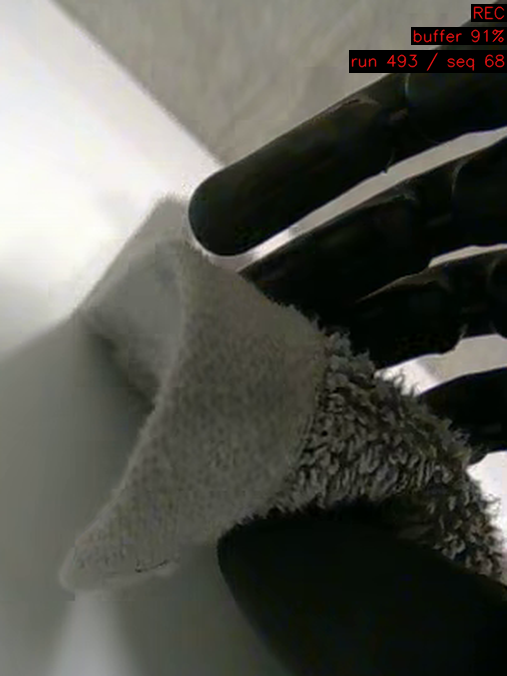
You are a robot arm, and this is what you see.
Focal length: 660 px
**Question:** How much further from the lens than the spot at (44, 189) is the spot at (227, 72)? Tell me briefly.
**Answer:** 11.4 inches farther.

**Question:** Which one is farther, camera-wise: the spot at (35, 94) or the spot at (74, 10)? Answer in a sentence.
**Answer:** That's the spot at (74, 10).

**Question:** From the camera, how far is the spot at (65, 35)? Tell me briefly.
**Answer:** Somewhere near 19.8 inches.

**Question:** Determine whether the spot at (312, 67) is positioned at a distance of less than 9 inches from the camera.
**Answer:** No.

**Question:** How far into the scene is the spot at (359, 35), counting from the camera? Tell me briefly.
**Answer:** Around 22.6 inches.

